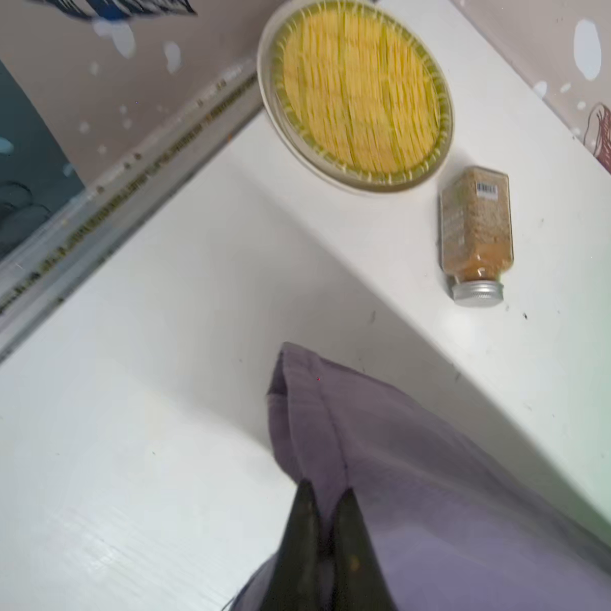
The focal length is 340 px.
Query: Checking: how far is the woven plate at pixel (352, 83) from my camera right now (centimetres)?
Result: 33.3 centimetres.
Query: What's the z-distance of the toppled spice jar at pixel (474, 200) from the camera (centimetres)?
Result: 30.4 centimetres.
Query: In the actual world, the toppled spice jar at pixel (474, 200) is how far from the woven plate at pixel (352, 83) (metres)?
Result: 0.158 metres.
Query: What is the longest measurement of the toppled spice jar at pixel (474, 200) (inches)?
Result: 4.6 inches.
